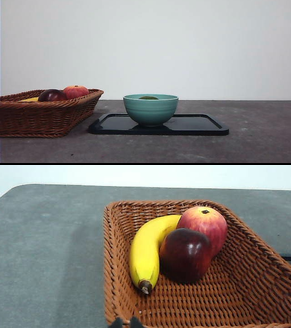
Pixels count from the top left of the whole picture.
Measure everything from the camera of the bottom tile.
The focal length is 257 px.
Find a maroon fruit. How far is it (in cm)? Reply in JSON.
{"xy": [186, 254], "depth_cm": 29.7}
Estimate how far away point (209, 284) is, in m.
0.326
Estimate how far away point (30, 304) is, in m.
0.302
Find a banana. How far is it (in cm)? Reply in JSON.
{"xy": [146, 248], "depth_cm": 32.0}
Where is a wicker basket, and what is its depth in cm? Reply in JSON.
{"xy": [258, 297], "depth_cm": 28.5}
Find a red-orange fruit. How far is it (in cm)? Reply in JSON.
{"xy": [205, 223], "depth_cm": 33.5}
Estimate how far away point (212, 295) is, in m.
0.308
